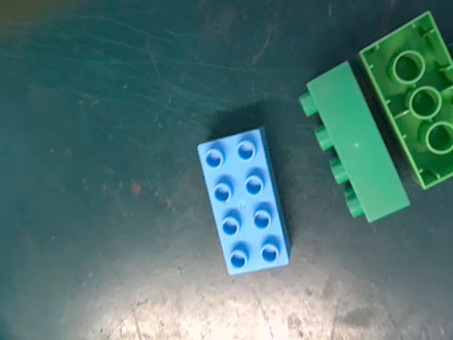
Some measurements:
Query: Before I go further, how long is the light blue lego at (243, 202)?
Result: 2.5 inches.
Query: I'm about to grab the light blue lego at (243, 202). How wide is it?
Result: 1.3 inches.
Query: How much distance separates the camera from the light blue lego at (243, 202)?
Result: 8.1 inches.
